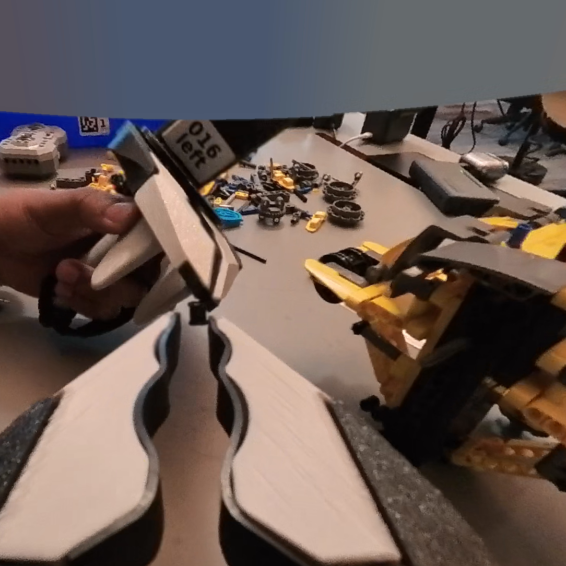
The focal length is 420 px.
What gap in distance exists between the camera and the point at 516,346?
0.19 m

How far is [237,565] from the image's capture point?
0.07 metres

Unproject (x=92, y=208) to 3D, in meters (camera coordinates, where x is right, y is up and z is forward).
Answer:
(-0.101, 0.039, 0.214)

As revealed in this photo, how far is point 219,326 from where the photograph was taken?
123 millimetres

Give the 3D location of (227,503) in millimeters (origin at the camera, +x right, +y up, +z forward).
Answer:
(-9, -38, 67)

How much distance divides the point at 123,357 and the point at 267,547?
60 mm

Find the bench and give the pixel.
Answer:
(294, 270)

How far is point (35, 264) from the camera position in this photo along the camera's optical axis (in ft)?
0.81

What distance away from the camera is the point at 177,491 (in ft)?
0.62

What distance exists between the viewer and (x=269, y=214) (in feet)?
1.48

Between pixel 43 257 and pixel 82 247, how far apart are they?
0.091ft

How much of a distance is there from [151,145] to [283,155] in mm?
449

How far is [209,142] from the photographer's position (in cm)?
27.7

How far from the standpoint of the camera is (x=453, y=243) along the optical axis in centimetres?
17.7
